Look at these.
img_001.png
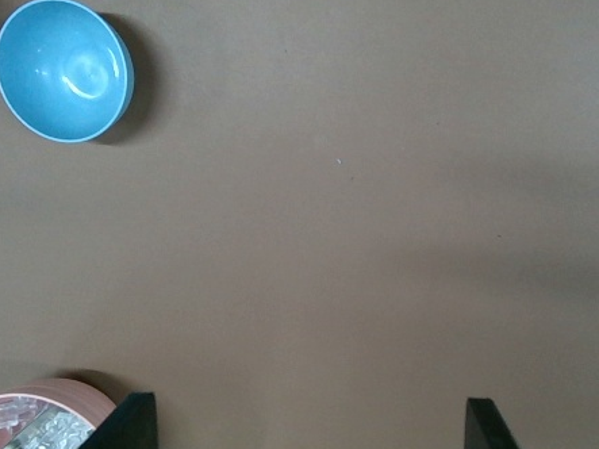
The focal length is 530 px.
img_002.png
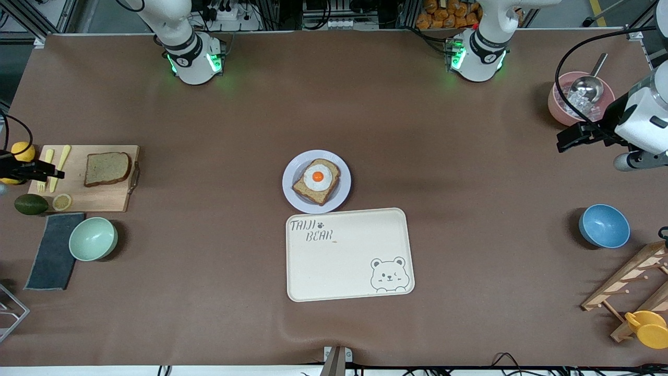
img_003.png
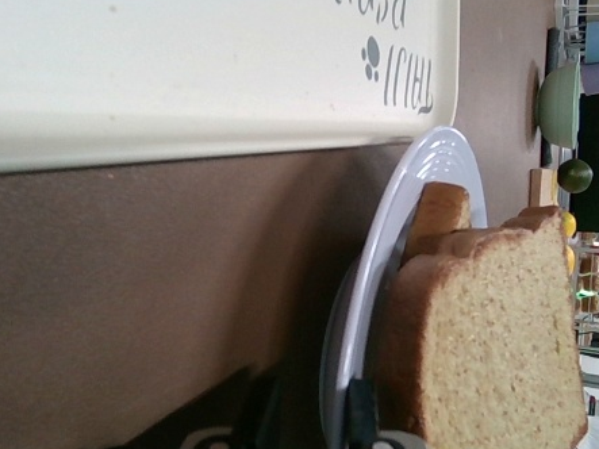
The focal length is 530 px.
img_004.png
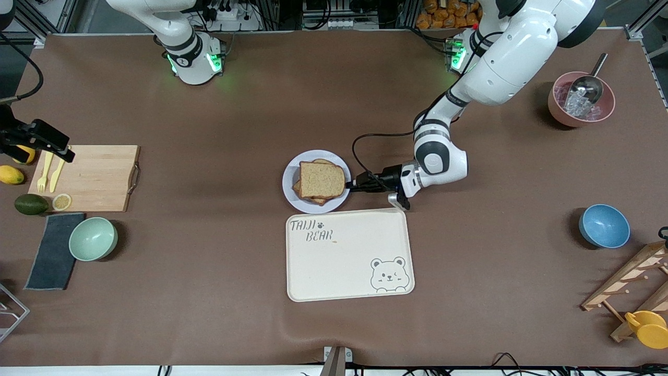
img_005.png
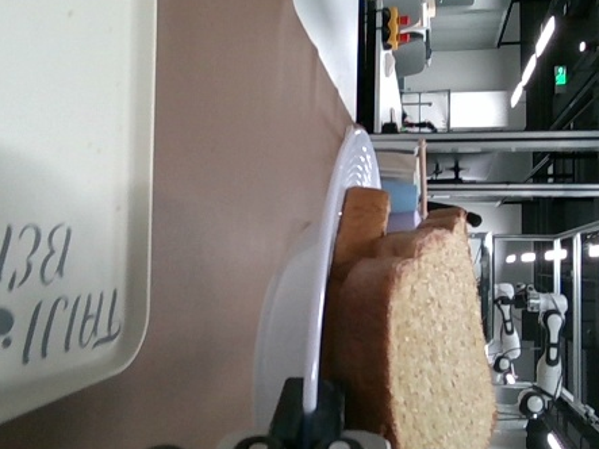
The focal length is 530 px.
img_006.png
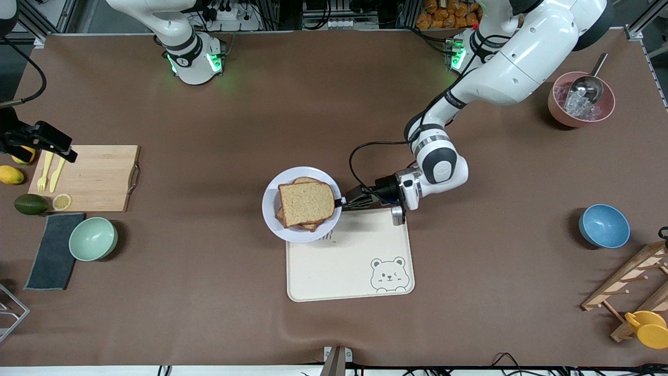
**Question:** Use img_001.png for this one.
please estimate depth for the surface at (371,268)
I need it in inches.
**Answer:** roughly 22.6 in

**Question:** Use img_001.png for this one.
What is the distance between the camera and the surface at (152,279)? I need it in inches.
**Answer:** roughly 24.3 in

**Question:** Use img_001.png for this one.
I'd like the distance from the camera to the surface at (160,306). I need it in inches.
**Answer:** roughly 24.5 in

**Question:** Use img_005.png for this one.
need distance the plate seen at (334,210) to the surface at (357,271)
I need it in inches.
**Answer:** roughly 1.0 in

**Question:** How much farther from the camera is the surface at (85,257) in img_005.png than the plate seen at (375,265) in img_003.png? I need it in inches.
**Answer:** 5.3 in

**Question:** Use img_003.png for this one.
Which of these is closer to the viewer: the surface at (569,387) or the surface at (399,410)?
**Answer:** the surface at (399,410)

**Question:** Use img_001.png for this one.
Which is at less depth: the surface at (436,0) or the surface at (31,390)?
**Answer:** the surface at (436,0)

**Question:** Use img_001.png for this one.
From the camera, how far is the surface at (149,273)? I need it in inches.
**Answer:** roughly 24.2 in

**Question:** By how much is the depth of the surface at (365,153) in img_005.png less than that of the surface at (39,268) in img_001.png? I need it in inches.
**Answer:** 15.8 in

